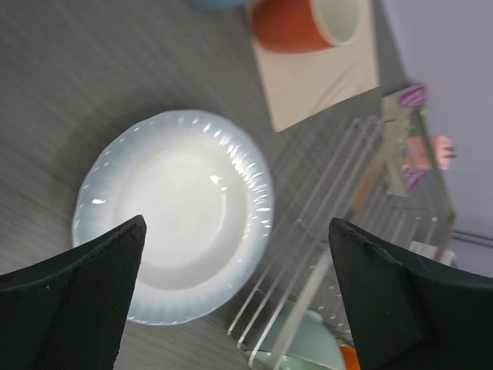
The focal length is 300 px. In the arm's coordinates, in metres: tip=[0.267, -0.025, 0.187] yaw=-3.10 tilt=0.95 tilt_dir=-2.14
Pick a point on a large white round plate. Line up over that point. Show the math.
Large white round plate: pixel (183, 169)
Going straight down, the gripper lands at: (132, 187)
Offset right in the image ≈ 0.055 m
Offset up in the image ≈ 0.013 m
Image right, in the arm's axes = (cos(yaw), sin(yaw)) = (cos(-3.10), sin(-3.10)) = (-0.999, -0.042)
Image up, in the arm's axes = (-sin(yaw), cos(yaw)) = (0.042, -0.999)
Move = offset right × image right + offset up × image up = 0.055 × (-0.999, -0.042) + 0.013 × (0.042, -0.999) = (-0.054, -0.015) m
Target = tip + move = (0.267, -0.025) + (-0.054, -0.015) = (0.213, -0.040) m
Distance to move = √((-0.054)² + (-0.015)²) = 0.056 m
Already lined up (within 0.02 m)? 0.056 ≥ 0.02, so no
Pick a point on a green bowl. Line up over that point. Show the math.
Green bowl: pixel (313, 350)
Going straight down, the gripper lands at: (132, 187)
Offset right in the image ≈ 0.145 m
Offset up in the image ≈ -0.174 m
Image right, in the arm's axes = (cos(yaw), sin(yaw)) = (cos(-3.10), sin(-3.10)) = (-0.999, -0.042)
Image up, in the arm's axes = (-sin(yaw), cos(yaw)) = (0.042, -0.999)
Move = offset right × image right + offset up × image up = 0.145 × (-0.999, -0.042) + (-0.174) × (0.042, -0.999) = (-0.152, 0.168) m
Target = tip + move = (0.267, -0.025) + (-0.152, 0.168) = (0.115, 0.143) m
Distance to move = √((-0.152)² + 0.168²) = 0.227 m
Already lined up (within 0.02 m)? 0.227 ≥ 0.02, so no
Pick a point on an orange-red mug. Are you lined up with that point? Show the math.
Orange-red mug: pixel (288, 26)
Going straight down, the gripper lands at: (132, 187)
Offset right in the image ≈ 0.146 m
Offset up in the image ≈ 0.155 m
Image right, in the arm's axes = (cos(yaw), sin(yaw)) = (cos(-3.10), sin(-3.10)) = (-0.999, -0.042)
Image up, in the arm's axes = (-sin(yaw), cos(yaw)) = (0.042, -0.999)
Move = offset right × image right + offset up × image up = 0.146 × (-0.999, -0.042) + 0.155 × (0.042, -0.999) = (-0.139, -0.161) m
Target = tip + move = (0.267, -0.025) + (-0.139, -0.161) = (0.128, -0.186) m
Distance to move = √((-0.139)² + (-0.161)²) = 0.213 m
Lined up (within 0.02 m)? 0.213 ≥ 0.02, so no
